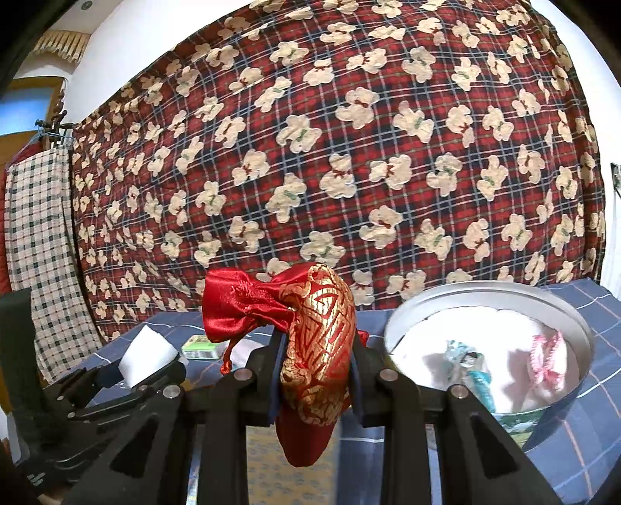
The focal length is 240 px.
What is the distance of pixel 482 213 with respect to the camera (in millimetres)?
347

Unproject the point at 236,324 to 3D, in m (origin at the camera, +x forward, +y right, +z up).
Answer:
(0.107, -0.036, -0.027)

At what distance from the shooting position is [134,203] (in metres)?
0.487

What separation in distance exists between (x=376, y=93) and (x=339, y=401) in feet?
1.378

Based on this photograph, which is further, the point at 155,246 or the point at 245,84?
the point at 155,246

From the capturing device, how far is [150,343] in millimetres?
156

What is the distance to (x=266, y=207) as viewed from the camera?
1.346ft

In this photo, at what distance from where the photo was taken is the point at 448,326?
0.308 metres

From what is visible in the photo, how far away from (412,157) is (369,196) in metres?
0.103

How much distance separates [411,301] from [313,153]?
0.911 ft

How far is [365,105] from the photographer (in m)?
0.321

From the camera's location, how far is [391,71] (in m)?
0.286

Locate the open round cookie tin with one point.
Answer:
(582, 338)

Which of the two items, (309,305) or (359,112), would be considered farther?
(359,112)

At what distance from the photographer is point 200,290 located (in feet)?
1.712

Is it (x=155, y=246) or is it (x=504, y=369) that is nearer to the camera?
(x=504, y=369)

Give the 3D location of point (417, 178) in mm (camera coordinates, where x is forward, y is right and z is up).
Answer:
(352, 174, 148)

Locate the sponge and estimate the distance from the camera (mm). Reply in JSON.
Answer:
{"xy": [146, 354], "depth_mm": 149}

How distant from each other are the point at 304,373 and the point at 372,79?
0.429 m
